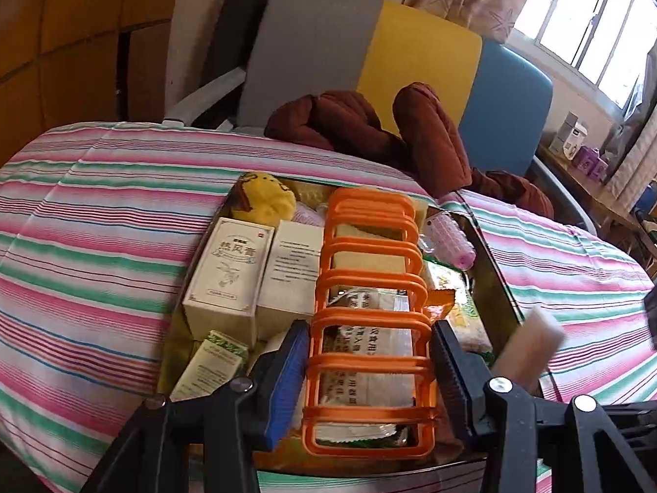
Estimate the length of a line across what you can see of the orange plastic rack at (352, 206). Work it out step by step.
Actual span: about 4.7 cm
Edge pixels: (311, 320), (430, 326)
Apparent span = sqrt((430 - 311)^2 + (326 - 320)^2) = 119 px
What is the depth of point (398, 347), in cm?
15.6
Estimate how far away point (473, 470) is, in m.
0.177
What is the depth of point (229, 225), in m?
0.224
